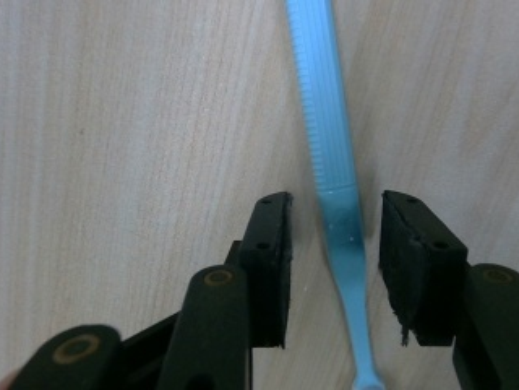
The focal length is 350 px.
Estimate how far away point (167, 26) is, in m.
0.100
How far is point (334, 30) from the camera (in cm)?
10.0
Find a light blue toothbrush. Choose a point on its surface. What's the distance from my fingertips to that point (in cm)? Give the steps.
Where the fingertips would meet: at (338, 218), depth ≈ 11.4 cm
Light blue toothbrush: at (333, 153), depth ≈ 10.7 cm
Forward = object depth - fingertip depth = 10.7 - 11.4 = -0.7 cm
Right of the fingertips ≈ -0.2 cm
Down from the fingertips ≈ -2.0 cm
Straight-line distance = √(forward² + right² + down²) = √((-0.7)² + (-0.2)² + (-2.0)²) = 2.1 cm
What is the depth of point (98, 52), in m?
0.102
